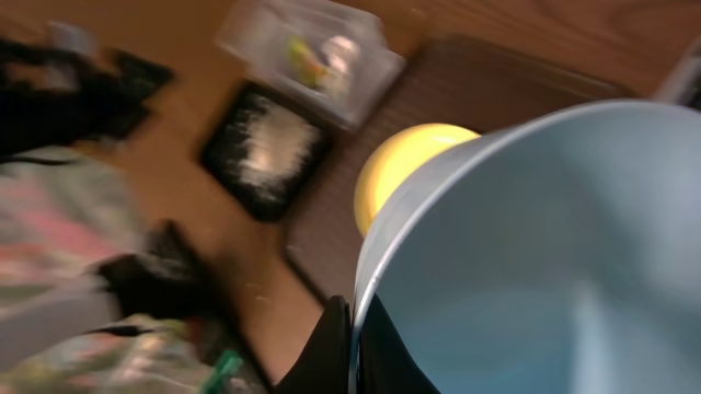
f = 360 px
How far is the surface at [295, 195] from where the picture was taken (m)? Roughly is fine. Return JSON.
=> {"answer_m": 0.56}
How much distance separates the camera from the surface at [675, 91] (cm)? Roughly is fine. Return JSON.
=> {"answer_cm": 28}
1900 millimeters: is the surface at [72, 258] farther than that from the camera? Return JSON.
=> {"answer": false}
